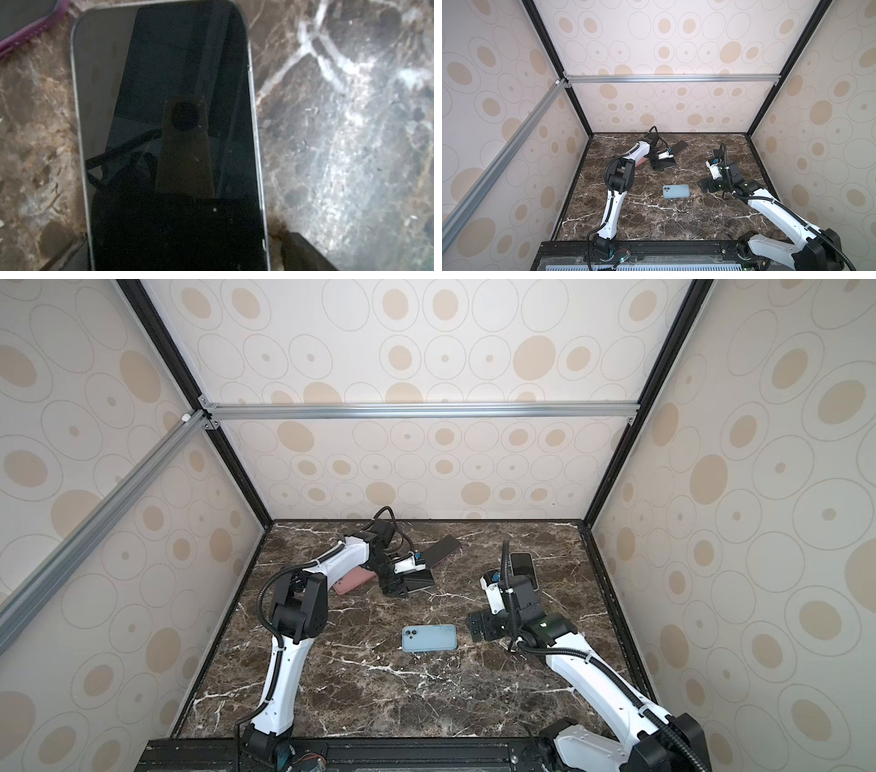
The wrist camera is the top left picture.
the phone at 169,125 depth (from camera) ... 88 millimeters
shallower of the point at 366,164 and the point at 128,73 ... the point at 128,73
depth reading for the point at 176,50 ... 85 millimeters
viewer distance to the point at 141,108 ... 86 millimeters
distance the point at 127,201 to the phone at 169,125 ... 33 millimeters
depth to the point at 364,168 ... 108 millimeters
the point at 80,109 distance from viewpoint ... 84 millimeters
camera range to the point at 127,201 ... 88 millimeters
